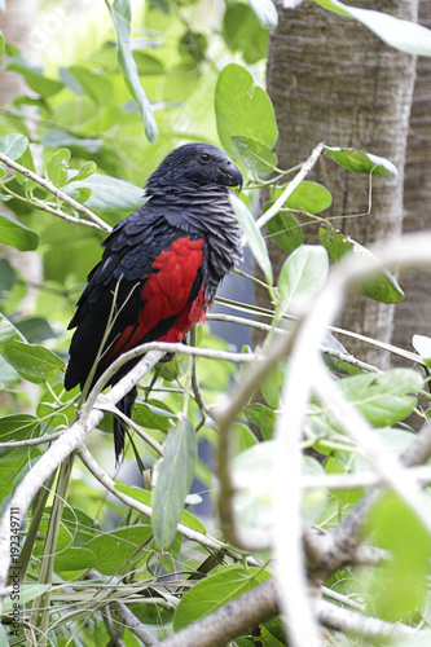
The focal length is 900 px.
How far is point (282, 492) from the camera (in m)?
0.531
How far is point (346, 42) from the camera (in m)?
1.090
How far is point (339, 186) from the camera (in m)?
1.114
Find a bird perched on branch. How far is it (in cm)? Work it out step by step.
Location: (158, 268)
Edges: (91, 384), (223, 154)
Size in pixels = sqrt((223 - 91)**2 + (384 - 154)**2) = 265 px
Actual size ~ 33.0 cm
Distance from the camera = focal length * actual size / size in pixels = 900 * 33.0 / 265 = 112.1 cm
